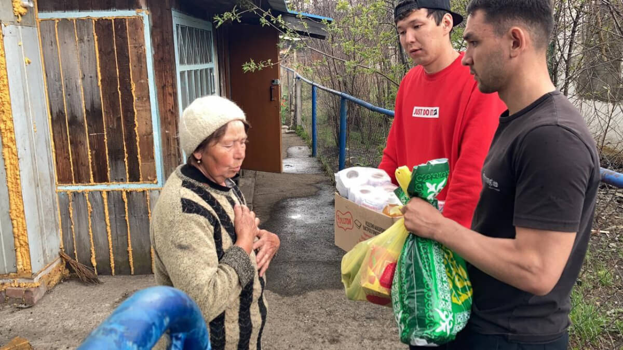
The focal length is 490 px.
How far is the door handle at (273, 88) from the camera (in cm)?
721.1
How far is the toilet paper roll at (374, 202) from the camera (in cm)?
216.6
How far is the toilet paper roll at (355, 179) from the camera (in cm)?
235.9
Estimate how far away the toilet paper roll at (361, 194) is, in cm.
224.4
